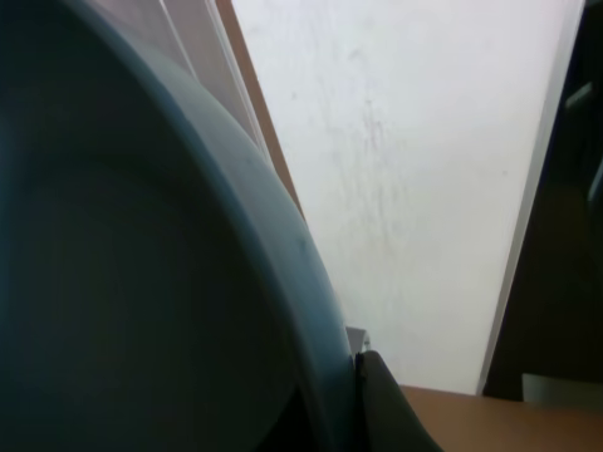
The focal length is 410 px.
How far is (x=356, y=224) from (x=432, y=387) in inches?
29.98

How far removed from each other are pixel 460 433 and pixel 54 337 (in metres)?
1.25

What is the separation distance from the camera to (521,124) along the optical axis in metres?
0.49

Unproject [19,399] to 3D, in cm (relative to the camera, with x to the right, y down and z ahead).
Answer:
(-9.8, 6.1, 15.2)

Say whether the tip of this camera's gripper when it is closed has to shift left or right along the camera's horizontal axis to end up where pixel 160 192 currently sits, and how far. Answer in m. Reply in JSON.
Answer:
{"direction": "left", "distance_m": 0.049}

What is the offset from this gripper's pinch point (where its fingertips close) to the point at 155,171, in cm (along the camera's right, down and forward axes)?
(-5.0, -5.0, 2.7)

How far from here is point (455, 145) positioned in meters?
0.54

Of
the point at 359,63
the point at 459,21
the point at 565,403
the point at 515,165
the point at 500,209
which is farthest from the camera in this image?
the point at 565,403

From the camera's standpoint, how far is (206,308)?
0.394 ft

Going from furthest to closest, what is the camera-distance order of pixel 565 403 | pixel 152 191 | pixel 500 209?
pixel 565 403, pixel 500 209, pixel 152 191

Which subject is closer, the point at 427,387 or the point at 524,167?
the point at 524,167

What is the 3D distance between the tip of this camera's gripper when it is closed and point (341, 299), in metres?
0.84

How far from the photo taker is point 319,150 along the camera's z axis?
604mm

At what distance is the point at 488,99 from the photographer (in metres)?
0.48

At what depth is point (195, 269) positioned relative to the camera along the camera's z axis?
4.72 inches

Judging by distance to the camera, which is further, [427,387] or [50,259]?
[427,387]

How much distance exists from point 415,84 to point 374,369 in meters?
0.47

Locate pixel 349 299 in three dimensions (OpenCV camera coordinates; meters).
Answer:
(0.110, 0.165, 0.914)

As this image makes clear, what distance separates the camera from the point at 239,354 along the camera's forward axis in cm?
11.7

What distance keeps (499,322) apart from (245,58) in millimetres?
733

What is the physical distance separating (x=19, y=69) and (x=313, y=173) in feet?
1.76

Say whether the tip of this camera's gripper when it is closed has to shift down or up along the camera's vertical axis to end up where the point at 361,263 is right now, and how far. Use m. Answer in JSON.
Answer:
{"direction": "down", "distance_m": 0.039}

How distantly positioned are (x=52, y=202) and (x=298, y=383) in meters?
0.11

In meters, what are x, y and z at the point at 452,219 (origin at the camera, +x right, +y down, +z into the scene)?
(0.247, -0.011, 0.645)

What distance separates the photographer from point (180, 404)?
12.9 cm

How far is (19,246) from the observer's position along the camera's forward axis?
14.5 cm

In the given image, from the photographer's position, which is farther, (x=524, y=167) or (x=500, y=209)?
(x=500, y=209)
